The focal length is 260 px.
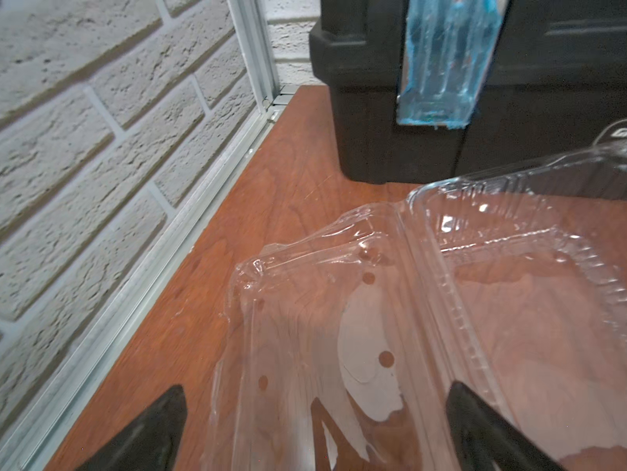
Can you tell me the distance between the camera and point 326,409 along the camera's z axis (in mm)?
148

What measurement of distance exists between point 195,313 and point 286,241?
8.6 cm

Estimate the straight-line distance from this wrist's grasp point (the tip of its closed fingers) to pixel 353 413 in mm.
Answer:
67

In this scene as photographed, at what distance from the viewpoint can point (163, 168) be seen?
0.297 meters

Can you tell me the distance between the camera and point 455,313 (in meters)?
0.165

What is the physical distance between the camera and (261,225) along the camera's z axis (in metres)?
0.242

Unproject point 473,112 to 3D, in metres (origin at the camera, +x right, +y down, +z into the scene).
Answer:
(0.107, -0.076, 0.173)

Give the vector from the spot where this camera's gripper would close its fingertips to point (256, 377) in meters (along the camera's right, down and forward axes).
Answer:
(-0.038, 0.032, 0.070)

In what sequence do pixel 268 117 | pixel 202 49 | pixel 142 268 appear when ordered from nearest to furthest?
pixel 142 268, pixel 202 49, pixel 268 117

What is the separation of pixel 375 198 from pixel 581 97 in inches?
5.59

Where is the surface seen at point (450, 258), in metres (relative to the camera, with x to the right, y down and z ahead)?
(0.100, 0.016, 0.187)

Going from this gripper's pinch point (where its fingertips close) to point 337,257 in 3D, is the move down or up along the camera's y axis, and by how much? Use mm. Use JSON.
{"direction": "up", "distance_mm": 35}

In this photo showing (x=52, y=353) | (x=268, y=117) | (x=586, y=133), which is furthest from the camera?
(x=268, y=117)

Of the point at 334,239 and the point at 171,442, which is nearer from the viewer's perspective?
the point at 171,442

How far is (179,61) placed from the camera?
0.294m

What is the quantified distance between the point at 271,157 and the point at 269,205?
0.071m

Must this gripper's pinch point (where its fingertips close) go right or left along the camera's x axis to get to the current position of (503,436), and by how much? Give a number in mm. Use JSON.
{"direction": "right", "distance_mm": 46}

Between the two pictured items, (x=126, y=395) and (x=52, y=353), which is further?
(x=52, y=353)

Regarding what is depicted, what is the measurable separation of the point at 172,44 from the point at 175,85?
36 mm

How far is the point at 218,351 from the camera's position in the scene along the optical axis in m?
0.180

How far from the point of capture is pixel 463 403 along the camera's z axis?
0.267 feet

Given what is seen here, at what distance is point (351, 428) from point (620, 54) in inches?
9.41

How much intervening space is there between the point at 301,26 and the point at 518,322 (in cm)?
41.8

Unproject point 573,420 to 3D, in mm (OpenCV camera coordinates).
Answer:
(130, 87, 126)

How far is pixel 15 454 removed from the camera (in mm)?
196

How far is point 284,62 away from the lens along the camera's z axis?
1.369 feet
